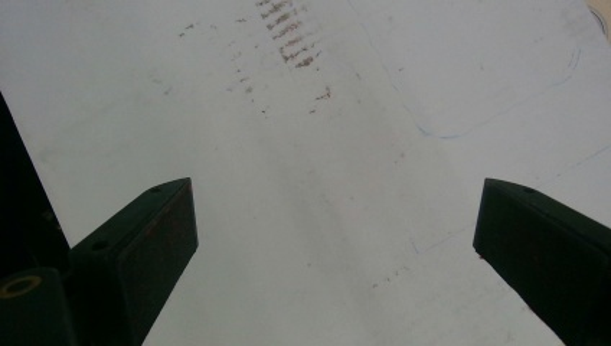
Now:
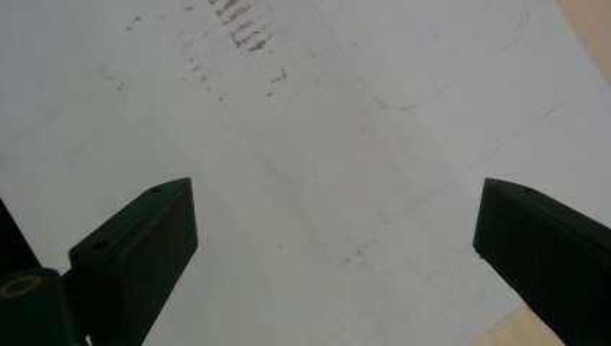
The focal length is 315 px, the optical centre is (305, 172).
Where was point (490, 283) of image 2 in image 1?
[519, 324]
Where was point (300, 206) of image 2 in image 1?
[332, 227]
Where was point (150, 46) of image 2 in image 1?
[200, 54]
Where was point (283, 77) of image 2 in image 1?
[327, 95]
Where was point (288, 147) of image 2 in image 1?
[326, 166]
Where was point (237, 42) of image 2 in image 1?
[285, 57]
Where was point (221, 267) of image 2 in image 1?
[248, 279]
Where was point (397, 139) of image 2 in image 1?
[435, 168]
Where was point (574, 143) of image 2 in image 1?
out of view
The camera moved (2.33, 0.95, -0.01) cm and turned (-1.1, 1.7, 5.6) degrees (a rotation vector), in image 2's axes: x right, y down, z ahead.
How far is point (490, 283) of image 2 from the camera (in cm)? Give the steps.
Same point in image 1: (519, 324)
Lens distortion: small
Without the rotation = (519, 324) rotated by (1.1, -1.7, -5.6) degrees = (517, 293)
Shift in x = 517 - 490 = 27 px
Pixels from centre = 517 - 305 = 212 px
Depth = (focal length * move right - pixels from centre * move ahead) / shift = (315 * 2.33 - 212 * (-0.01)) / 27 = (733.95 - (-2.12)) / 27 = 736.07 / 27 = 27.3 cm
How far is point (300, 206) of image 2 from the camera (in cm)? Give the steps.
Same point in image 1: (332, 227)
Lens distortion: small
Without the rotation = (332, 227) rotated by (1.1, -1.7, -5.6) degrees = (327, 218)
Shift in x = 327 - 300 = 27 px
Pixels from centre = 327 - 305 = 22 px
Depth = (focal length * move right - pixels from centre * move ahead) / shift = (315 * 2.33 - 22 * (-0.01)) / 27 = (733.95 - (-0.22)) / 27 = 734.17 / 27 = 27.2 cm
